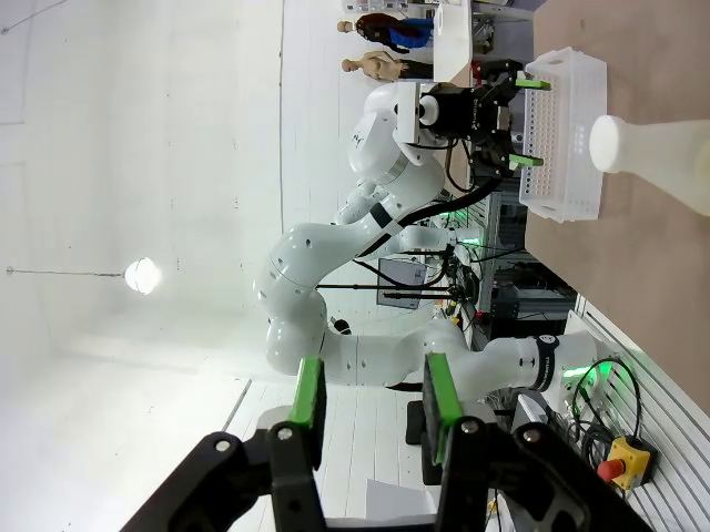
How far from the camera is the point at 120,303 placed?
4402mm

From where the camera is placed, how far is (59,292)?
11.517ft

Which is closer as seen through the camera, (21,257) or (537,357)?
(537,357)

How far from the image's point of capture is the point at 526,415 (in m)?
1.011

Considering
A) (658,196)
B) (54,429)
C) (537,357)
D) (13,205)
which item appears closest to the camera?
(658,196)

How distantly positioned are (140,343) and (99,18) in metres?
3.696

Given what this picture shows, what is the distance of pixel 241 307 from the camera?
190.44 inches

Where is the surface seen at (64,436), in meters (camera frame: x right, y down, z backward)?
(-2.294, 1.284, -2.350)

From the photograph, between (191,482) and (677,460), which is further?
(677,460)

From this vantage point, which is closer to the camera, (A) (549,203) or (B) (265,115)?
(A) (549,203)

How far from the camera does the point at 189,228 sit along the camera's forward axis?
439.9 cm

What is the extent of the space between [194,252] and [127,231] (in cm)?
90.6

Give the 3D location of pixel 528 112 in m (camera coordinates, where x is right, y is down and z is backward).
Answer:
(0.343, -0.322, -0.718)

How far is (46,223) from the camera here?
3.265 metres

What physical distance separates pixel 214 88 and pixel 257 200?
1.363 meters

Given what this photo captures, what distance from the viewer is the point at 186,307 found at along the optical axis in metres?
4.570

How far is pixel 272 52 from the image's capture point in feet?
12.310

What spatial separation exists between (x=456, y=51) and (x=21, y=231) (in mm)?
4092

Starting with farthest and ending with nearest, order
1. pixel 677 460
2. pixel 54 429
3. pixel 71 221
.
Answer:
1. pixel 71 221
2. pixel 54 429
3. pixel 677 460

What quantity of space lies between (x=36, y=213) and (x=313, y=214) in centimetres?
312.2

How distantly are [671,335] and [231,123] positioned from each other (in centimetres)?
438.0

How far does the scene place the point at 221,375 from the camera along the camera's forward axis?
3.499 m

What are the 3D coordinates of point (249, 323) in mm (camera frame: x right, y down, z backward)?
(-1250, 584, -4462)
